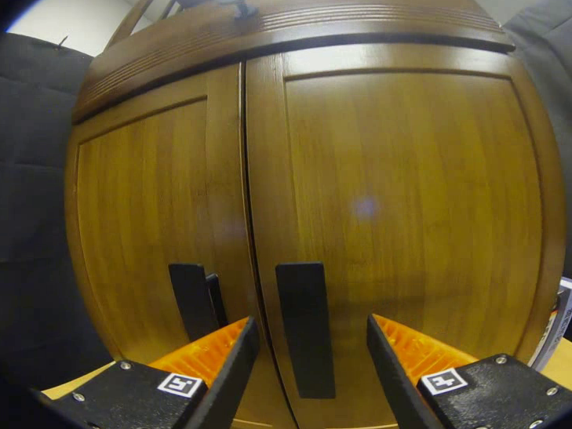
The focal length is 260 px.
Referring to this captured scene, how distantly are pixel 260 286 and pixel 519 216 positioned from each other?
221 millimetres

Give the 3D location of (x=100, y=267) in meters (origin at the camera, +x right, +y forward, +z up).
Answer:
(-0.225, 0.235, -0.073)

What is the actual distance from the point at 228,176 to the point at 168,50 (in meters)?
0.194

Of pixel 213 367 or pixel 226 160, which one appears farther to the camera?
pixel 226 160

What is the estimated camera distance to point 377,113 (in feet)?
0.533

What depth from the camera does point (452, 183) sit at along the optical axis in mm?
153

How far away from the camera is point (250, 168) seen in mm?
186

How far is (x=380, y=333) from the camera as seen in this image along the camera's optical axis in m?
0.116

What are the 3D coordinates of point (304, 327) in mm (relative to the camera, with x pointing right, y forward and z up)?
(11, 158, -88)

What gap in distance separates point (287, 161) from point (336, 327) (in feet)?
0.494

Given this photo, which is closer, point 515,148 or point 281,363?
point 515,148

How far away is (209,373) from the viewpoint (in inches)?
3.41

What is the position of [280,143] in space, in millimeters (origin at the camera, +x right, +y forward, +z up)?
(-5, 180, 59)

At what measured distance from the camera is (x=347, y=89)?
0.548ft

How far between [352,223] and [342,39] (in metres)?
0.180

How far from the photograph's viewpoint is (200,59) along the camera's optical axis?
194 mm

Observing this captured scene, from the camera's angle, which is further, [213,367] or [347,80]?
[347,80]

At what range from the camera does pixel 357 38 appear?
162 mm

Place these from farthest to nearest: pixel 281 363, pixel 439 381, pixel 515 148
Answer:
1. pixel 281 363
2. pixel 515 148
3. pixel 439 381

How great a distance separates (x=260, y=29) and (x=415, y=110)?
6.67 inches

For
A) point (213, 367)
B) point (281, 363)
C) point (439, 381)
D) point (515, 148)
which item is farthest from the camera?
point (281, 363)

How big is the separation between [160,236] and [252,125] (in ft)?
0.449

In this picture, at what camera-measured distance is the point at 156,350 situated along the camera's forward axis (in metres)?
0.229
